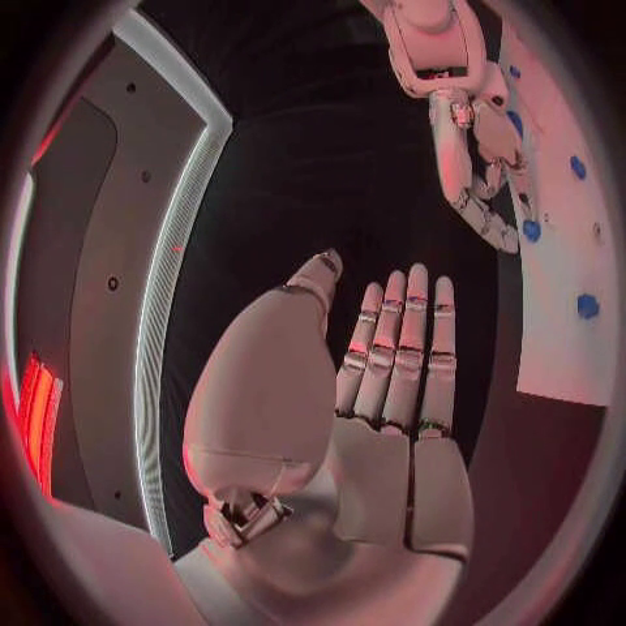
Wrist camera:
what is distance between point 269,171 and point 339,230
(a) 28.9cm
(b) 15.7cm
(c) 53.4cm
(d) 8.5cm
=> (c) 53.4cm
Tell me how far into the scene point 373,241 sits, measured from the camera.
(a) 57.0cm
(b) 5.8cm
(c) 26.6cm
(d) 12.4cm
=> (a) 57.0cm
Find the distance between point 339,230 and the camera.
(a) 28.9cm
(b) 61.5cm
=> (b) 61.5cm
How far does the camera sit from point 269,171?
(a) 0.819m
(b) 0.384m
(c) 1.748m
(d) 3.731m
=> (a) 0.819m
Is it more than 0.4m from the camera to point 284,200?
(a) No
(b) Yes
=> (b) Yes
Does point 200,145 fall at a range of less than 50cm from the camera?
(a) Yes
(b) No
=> (b) No
